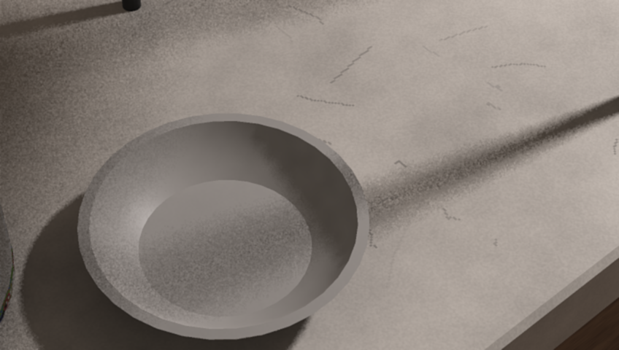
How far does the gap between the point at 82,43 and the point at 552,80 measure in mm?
146

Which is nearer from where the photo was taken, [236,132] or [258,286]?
[258,286]

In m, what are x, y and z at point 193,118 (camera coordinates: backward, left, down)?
(-0.343, 0.032, -0.016)

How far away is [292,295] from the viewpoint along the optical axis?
1.041 ft

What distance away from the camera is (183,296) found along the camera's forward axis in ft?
1.04

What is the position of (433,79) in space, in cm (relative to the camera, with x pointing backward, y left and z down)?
(-37.8, -3.8, -2.9)

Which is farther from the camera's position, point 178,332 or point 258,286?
point 258,286

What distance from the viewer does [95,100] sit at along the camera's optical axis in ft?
1.21

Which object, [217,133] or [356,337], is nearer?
[356,337]

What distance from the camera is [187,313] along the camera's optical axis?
313mm

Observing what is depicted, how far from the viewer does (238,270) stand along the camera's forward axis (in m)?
0.32

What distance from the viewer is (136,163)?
13.22 inches

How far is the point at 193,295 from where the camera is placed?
318 millimetres

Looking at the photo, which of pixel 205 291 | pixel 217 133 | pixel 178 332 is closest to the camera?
pixel 178 332

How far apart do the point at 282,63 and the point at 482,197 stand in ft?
0.26

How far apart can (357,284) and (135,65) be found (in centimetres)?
10.5

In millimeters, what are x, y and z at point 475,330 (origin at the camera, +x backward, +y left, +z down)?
(-318, -43, 40)

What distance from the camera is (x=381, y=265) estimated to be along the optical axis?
331 millimetres

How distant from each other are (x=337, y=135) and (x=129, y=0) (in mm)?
84

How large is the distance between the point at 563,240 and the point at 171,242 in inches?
4.19

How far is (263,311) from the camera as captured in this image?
12.36 inches

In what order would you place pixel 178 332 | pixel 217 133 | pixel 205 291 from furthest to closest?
1. pixel 217 133
2. pixel 205 291
3. pixel 178 332
